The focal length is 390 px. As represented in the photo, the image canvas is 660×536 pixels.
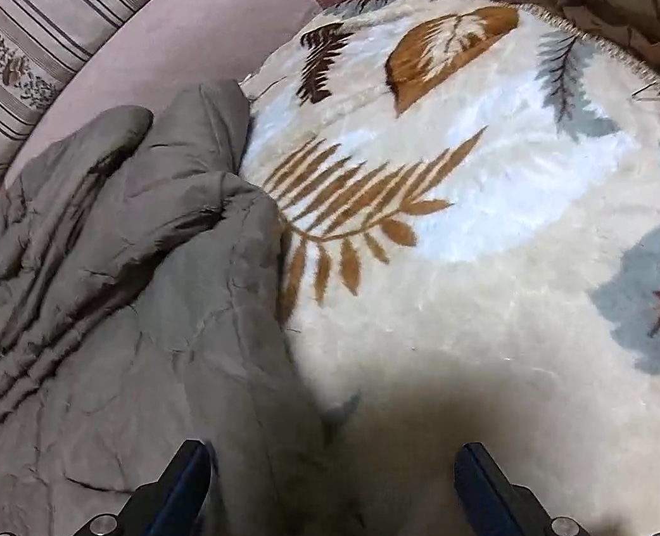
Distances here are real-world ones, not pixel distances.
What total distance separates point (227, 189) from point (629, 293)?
20.6cm

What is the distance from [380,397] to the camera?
0.136 metres

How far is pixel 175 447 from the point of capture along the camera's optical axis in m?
0.136

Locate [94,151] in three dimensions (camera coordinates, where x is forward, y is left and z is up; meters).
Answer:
(0.284, 0.200, 0.111)

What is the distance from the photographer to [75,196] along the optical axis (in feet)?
0.836

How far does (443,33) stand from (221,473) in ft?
1.114

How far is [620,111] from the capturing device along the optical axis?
0.494ft

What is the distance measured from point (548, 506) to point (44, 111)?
810 mm

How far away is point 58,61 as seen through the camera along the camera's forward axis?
0.476 m

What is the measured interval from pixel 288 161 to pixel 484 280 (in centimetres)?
18.4

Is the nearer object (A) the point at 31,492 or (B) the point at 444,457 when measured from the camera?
(B) the point at 444,457

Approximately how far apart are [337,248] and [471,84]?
0.143 meters

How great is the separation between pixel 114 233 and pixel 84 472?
0.151 metres

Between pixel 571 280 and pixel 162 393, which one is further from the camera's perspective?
pixel 162 393

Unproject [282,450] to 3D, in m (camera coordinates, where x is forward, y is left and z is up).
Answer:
(0.110, 0.015, -0.056)

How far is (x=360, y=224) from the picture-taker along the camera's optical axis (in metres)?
0.201

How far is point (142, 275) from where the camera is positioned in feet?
0.785

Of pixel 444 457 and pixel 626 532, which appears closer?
pixel 626 532

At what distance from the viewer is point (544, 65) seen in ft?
0.655

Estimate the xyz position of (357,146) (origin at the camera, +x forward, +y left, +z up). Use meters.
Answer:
(0.245, -0.017, 0.079)

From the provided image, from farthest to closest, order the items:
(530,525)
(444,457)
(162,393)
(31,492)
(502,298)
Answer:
(31,492)
(162,393)
(502,298)
(444,457)
(530,525)

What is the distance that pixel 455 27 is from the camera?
0.900 ft

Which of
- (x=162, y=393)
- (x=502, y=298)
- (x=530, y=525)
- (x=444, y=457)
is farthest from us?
(x=162, y=393)
